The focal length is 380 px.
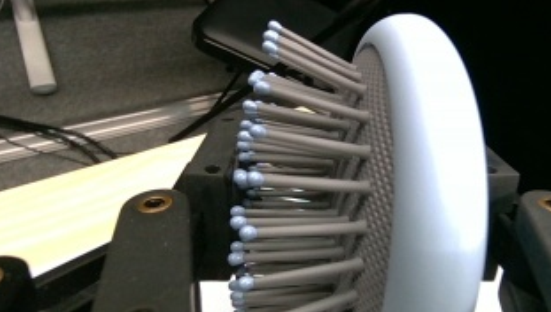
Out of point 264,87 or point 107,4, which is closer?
point 264,87

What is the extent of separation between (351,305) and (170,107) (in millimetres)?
1335

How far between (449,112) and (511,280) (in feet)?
0.119

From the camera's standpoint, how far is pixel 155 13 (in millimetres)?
1667

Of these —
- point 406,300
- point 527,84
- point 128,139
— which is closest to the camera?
point 406,300

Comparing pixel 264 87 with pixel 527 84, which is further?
pixel 527 84

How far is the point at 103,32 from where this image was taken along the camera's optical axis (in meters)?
1.523

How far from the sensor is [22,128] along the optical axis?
3.838 feet

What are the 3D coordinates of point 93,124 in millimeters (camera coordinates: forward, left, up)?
(1232, 561, 97)

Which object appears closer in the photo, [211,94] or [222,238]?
[222,238]

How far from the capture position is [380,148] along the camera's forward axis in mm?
77

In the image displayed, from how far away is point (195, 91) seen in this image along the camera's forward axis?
4.655 ft

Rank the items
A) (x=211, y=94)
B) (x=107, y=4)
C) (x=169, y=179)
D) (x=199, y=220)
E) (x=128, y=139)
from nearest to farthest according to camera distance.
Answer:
(x=199, y=220)
(x=169, y=179)
(x=128, y=139)
(x=211, y=94)
(x=107, y=4)

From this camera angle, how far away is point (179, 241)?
68mm

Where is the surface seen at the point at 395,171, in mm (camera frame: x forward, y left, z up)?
(69, -22, -3)

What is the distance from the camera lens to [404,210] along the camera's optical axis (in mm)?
65

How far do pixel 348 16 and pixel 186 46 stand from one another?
972 mm

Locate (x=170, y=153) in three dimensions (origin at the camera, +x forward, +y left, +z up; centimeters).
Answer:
(45.2, 11.9, 0.4)

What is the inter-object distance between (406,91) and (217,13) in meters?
1.019

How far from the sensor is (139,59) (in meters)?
1.464

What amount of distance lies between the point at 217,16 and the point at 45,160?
2.103 feet

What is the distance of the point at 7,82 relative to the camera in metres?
1.268

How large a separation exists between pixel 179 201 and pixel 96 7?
1795 millimetres
